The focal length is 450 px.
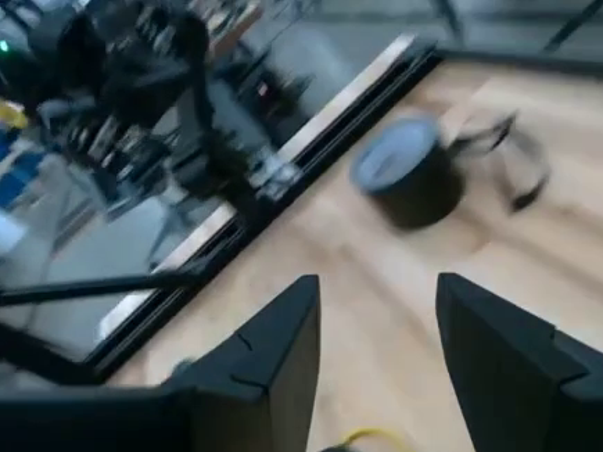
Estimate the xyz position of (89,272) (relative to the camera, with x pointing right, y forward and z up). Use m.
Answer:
(-1.494, 3.305, -0.328)

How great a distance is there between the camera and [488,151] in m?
0.474

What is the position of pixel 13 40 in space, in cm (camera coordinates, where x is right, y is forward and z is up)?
(-26.6, 43.3, 17.2)

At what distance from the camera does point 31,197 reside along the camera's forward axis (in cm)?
508.9

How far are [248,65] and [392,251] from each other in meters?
2.280

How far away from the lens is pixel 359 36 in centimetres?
325.3

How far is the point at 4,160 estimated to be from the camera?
15.933 feet

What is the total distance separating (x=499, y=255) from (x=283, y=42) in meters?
4.390

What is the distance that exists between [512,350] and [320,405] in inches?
14.59

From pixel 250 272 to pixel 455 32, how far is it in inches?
74.75

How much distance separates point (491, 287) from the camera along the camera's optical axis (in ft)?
1.214

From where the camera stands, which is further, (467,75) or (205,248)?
(205,248)

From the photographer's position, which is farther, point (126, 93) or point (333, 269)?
point (333, 269)

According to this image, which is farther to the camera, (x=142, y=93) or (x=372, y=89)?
(x=372, y=89)

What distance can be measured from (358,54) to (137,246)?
196.6 centimetres

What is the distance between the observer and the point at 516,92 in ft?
1.673

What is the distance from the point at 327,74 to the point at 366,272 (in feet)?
9.571

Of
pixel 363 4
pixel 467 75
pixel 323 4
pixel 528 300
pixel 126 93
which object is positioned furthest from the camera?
pixel 323 4

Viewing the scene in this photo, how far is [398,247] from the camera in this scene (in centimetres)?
47.5

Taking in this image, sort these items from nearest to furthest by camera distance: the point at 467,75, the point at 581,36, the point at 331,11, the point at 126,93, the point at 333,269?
the point at 126,93, the point at 333,269, the point at 467,75, the point at 581,36, the point at 331,11

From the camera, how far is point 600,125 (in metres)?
0.401

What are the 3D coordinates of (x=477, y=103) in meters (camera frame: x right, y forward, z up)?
(0.222, 0.546, 0.154)

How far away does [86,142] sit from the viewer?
1.369 feet
